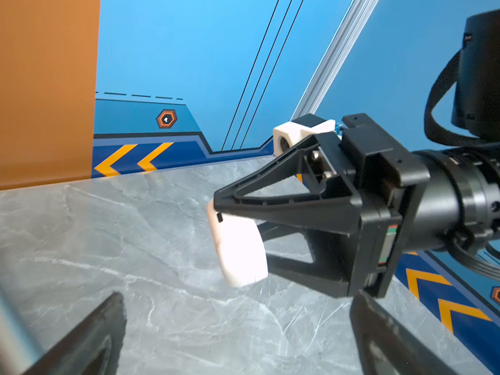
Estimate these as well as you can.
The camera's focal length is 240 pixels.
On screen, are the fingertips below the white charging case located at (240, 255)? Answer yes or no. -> Yes
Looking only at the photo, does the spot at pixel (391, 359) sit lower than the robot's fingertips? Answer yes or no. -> Yes
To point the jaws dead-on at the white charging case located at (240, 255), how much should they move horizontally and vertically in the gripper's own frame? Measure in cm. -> Right by 0.3 cm; down by 2.2 cm
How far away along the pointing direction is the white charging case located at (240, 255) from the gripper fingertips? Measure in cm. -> 4.6 cm
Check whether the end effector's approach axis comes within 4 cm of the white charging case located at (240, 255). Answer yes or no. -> Yes
